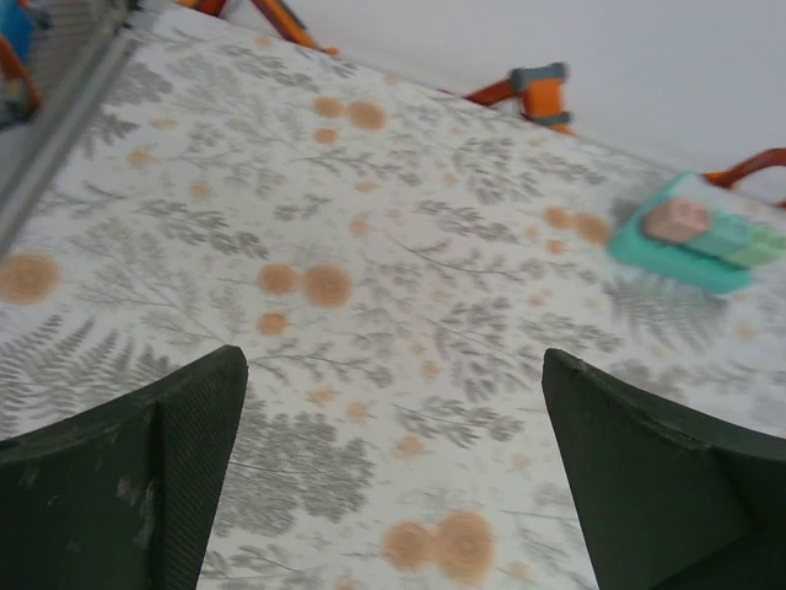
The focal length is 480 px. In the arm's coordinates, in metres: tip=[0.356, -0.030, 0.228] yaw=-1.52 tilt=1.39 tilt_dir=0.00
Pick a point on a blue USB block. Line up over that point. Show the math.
Blue USB block: at (730, 234)
Spot straight below the gripper: (314, 474)
Gap right in the image ≈ 0.356 m
Gap up in the image ≈ 0.213 m
Image right, in the arm's axes = (cos(yaw), sin(yaw)) = (cos(-1.52), sin(-1.52)) = (0.051, -0.999)
Image up, in the arm's axes = (-sin(yaw), cos(yaw)) = (0.999, 0.051)
Move = gap right × image right + gap up × image up = 0.356 × (0.051, -0.999) + 0.213 × (0.999, 0.051) = (0.231, -0.345) m
Goal = tip + move = (0.356, -0.030) + (0.231, -0.345) = (0.587, -0.375) m
Length of the move = √(0.231² + (-0.345)²) = 0.415 m
Lined up before moving (within 0.02 m)? 0.415 ≥ 0.02, so no
